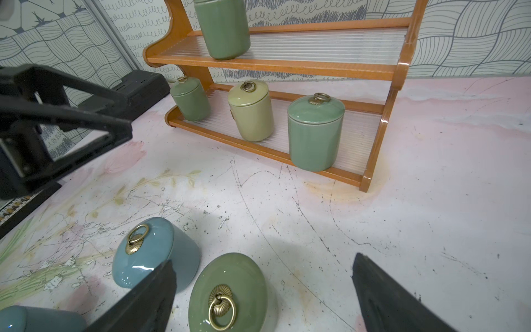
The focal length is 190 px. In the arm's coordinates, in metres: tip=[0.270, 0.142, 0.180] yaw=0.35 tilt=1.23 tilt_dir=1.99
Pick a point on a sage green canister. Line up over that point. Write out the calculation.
Sage green canister: pixel (233, 298)
Where the gripper would land: (291, 316)
Error right in the picture ≈ -0.043 m
Error up in the picture ≈ 0.003 m
Picture right, in the arm's axes = (cos(yaw), sin(yaw)) = (cos(0.35), sin(0.35)) = (0.939, 0.343)
Picture up, in the arm's axes = (-sin(yaw), cos(yaw)) = (-0.343, 0.939)
Move = error right · picture right + error up · picture up = -0.043 · (0.939, 0.343) + 0.003 · (-0.343, 0.939) = (-0.041, -0.012) m
Target = tip + move = (0.270, 0.142) + (-0.041, -0.012) = (0.229, 0.130) m
Length of the move = √((-0.041)² + (-0.012)²) = 0.043 m
Lined up to begin with (within 0.02 m)? 0.043 ≥ 0.02, so no
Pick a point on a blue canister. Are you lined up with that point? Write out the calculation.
Blue canister: pixel (155, 242)
Where the gripper would land: (291, 316)
Error right in the picture ≈ -0.143 m
Error up in the picture ≈ 0.055 m
Picture right, in the arm's axes = (cos(yaw), sin(yaw)) = (cos(0.35), sin(0.35)) = (0.939, 0.343)
Picture up, in the arm's axes = (-sin(yaw), cos(yaw)) = (-0.343, 0.939)
Move = error right · picture right + error up · picture up = -0.143 · (0.939, 0.343) + 0.055 · (-0.343, 0.939) = (-0.153, 0.003) m
Target = tip + move = (0.270, 0.142) + (-0.153, 0.003) = (0.117, 0.145) m
Length of the move = √((-0.153)² + 0.003²) = 0.153 m
Lined up (within 0.02 m)? 0.153 ≥ 0.02, so no
